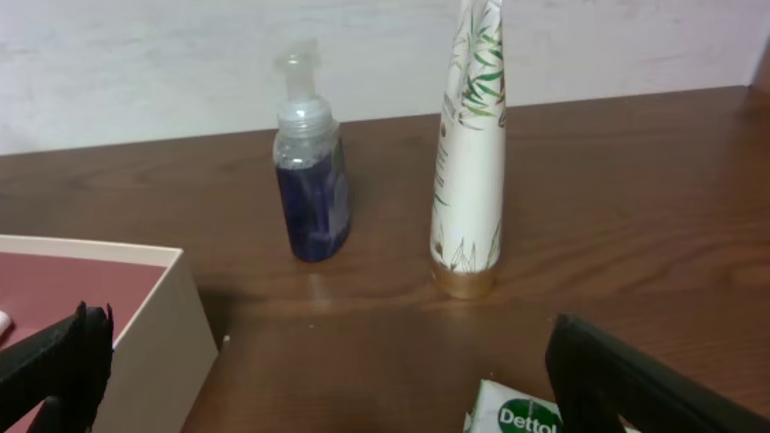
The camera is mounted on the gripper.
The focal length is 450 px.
A speaker who always confuses left and right asks for 'the right one' of the small green-and-white Dettol packet seen at (510,411) and the bottle seen at (308,151) in this picture. Which do they actually want, the bottle seen at (308,151) or the small green-and-white Dettol packet seen at (510,411)? Return JSON.
Answer: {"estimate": "the bottle"}
If the photo were rotated a quarter turn clockwise, would the small green-and-white Dettol packet seen at (510,411) end up nearer the bottom or top? Return JSON.
Answer: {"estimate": "bottom"}
If the small green-and-white Dettol packet seen at (510,411) and the bottle seen at (308,151) swapped places, would the small green-and-white Dettol packet seen at (510,411) end up farther from the camera than it is now? Return JSON.
Answer: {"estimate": "yes"}
If a depth cutoff kept only the closer of the small green-and-white Dettol packet seen at (510,411) and the bottle seen at (308,151), would the small green-and-white Dettol packet seen at (510,411) be cut out? Return JSON.
Answer: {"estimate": "no"}
